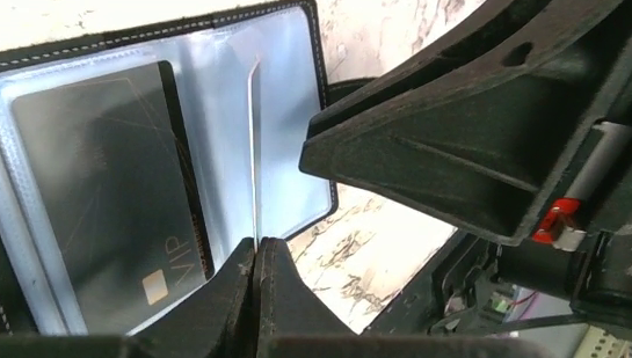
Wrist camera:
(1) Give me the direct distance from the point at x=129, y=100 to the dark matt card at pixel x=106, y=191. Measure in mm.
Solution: Approximately 30 mm.
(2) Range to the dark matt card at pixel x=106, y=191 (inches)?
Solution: 6.1 in from the camera.
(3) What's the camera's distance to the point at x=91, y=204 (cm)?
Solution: The camera is 15.1 cm from the point at x=91, y=204.
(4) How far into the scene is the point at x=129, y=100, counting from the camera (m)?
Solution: Its depth is about 0.156 m.
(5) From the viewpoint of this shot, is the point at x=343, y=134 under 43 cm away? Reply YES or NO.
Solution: YES
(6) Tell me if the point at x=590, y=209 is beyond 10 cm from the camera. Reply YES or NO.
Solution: YES
